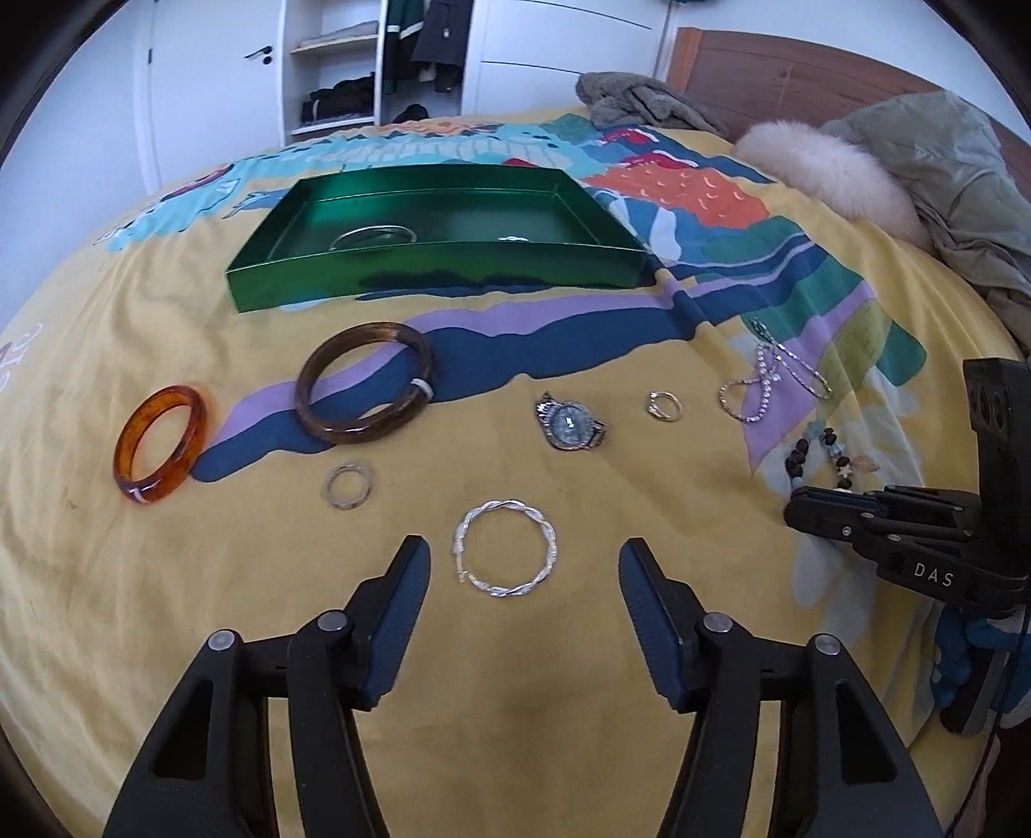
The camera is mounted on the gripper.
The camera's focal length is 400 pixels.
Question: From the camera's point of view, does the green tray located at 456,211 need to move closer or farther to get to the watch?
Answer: Closer.

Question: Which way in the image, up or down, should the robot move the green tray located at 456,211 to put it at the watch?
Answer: Down.

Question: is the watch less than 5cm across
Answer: Yes.

